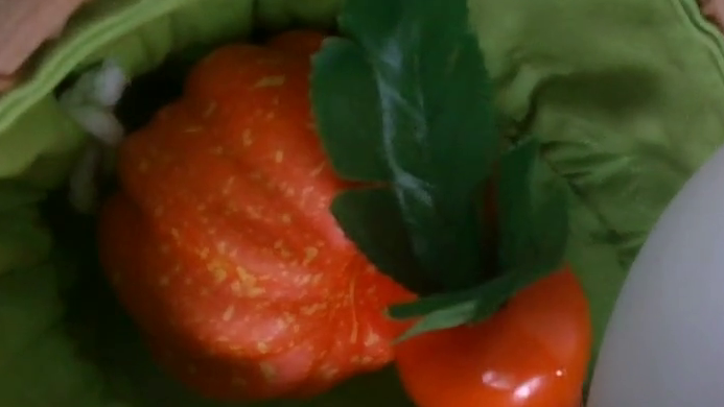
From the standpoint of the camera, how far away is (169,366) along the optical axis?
0.197 m

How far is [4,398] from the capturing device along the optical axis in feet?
0.556

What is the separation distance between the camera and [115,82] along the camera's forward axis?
0.182 metres

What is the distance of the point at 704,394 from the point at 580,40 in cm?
9.4

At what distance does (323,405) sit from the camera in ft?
0.820

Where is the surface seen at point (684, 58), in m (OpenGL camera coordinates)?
(0.055, 0.025, -0.160)

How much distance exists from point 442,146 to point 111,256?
0.075 metres

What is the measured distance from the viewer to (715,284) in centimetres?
9.7

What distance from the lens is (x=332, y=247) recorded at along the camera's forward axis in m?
0.178

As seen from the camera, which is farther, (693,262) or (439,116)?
(439,116)

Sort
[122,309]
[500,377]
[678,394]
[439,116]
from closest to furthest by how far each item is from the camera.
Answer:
1. [678,394]
2. [439,116]
3. [500,377]
4. [122,309]

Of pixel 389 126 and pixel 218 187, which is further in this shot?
pixel 218 187

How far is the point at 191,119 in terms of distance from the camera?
180 millimetres

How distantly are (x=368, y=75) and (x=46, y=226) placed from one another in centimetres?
8.2

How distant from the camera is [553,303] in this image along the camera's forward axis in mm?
177

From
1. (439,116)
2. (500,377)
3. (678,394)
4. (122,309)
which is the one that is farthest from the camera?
(122,309)

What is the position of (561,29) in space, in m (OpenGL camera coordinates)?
(0.037, 0.032, -0.173)

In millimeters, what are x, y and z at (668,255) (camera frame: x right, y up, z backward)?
(35, -6, -105)

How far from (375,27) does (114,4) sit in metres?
0.042

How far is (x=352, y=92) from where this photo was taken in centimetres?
15.2

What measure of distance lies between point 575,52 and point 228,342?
86 millimetres

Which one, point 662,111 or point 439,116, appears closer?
point 439,116
